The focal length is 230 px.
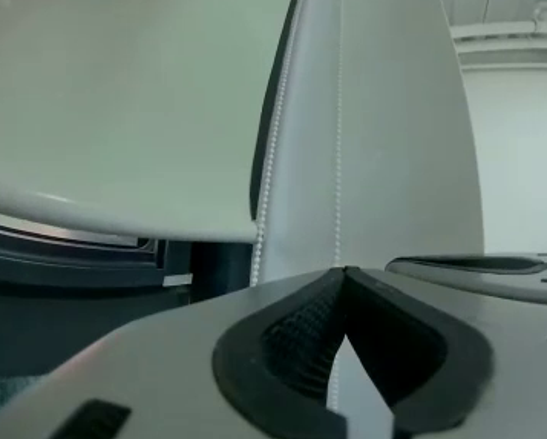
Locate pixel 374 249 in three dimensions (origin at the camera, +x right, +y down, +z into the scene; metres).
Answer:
(0.087, 0.029, 0.194)

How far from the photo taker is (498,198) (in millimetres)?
1057

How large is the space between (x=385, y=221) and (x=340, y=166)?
0.232 feet

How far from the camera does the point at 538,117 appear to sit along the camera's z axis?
84.2cm

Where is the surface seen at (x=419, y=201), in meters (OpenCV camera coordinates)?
(0.123, -0.010, 0.173)

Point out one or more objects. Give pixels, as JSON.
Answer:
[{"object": "chain", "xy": [275, 137]}]

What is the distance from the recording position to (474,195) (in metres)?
0.145

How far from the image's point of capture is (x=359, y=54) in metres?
0.211

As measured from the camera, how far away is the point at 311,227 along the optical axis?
0.231m

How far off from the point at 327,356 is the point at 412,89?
0.232 meters

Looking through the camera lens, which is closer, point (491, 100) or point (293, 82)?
point (293, 82)

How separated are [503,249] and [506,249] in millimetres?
21

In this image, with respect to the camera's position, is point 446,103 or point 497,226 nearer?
point 446,103

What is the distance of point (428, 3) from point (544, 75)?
2081 millimetres

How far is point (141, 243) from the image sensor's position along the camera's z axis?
230 millimetres

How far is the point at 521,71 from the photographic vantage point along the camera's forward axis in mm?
864

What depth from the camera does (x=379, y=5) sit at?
0.646 ft

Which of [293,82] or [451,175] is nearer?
[451,175]
